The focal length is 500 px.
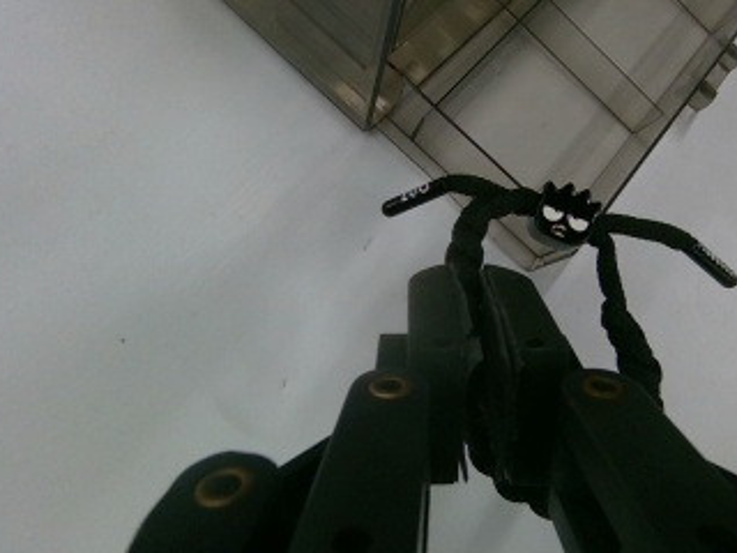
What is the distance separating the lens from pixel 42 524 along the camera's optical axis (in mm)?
149

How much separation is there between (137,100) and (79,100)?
0.057 feet

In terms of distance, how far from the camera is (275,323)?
0.167 metres

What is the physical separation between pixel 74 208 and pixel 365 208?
92mm

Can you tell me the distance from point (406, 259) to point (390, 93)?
56mm

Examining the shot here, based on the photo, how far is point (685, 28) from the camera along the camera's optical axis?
0.212m

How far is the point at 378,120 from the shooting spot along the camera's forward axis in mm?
179

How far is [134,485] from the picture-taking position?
0.153m

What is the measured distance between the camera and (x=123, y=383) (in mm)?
158

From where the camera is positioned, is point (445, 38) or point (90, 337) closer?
point (90, 337)

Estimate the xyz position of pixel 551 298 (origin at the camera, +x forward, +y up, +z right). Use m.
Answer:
(0.180, -0.008, 0.068)

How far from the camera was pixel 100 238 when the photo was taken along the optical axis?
0.541 feet

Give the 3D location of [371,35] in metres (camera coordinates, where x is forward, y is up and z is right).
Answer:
(0.133, 0.064, 0.001)

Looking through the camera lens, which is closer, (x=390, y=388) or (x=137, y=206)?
(x=390, y=388)

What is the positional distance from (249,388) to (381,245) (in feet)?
0.210

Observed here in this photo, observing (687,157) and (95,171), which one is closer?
(95,171)

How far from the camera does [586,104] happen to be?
198mm

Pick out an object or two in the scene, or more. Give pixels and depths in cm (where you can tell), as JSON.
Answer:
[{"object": "black twisted cord", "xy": [606, 312]}, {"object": "small spiky cartoon-face charm", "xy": [565, 215], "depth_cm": 10.1}]
